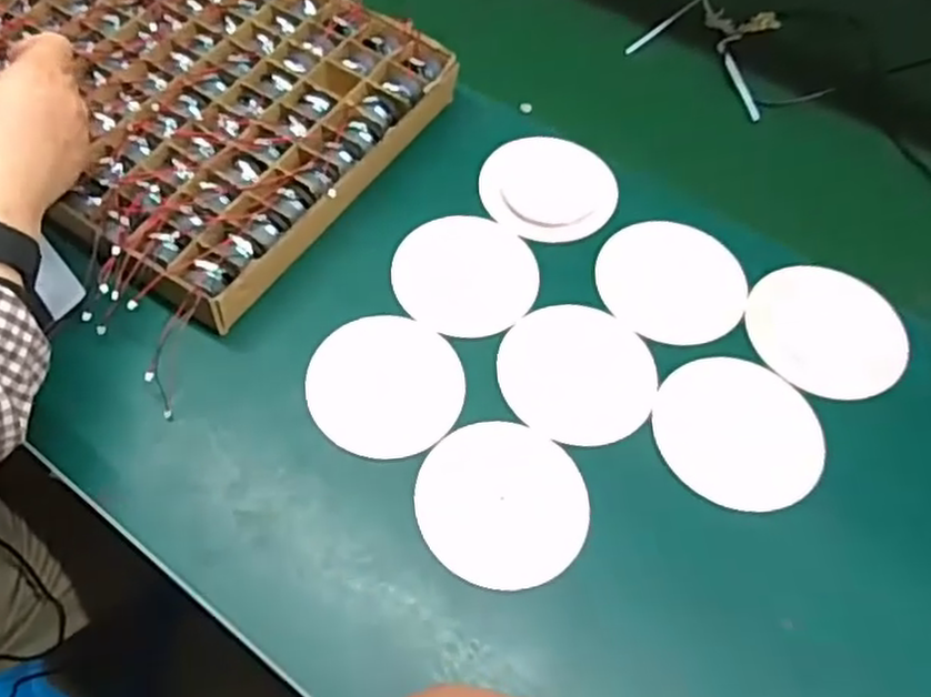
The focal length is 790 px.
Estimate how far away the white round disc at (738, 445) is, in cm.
49.5
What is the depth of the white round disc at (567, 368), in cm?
52.2
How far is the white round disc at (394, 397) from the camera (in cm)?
51.9
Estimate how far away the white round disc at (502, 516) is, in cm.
47.7
